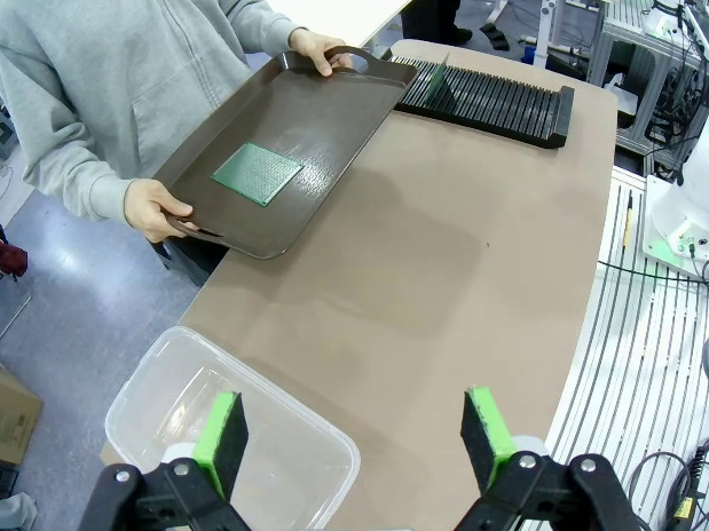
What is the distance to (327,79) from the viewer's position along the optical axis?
0.648 meters

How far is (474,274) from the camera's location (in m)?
0.622

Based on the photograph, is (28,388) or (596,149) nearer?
(596,149)

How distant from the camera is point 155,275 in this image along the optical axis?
178.9cm

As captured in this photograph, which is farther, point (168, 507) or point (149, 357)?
point (149, 357)

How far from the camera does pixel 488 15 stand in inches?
99.09

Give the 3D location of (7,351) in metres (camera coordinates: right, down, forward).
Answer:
(-1.962, 0.479, 1.704)

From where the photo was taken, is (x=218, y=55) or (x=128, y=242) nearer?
(x=218, y=55)

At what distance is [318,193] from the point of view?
529 mm

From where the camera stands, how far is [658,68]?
123.2 centimetres

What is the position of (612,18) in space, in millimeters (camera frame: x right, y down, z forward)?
(1034, -997, 1215)

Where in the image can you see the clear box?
(288, 459)

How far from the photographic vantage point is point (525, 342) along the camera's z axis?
557 millimetres

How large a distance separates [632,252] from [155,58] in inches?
38.55

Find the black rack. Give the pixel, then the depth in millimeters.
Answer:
(491, 96), 802 millimeters

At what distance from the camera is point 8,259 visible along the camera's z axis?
68.19 inches

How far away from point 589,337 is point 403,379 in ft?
1.280

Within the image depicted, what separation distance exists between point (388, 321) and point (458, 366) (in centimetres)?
12.3

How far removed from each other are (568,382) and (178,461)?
71.1 centimetres
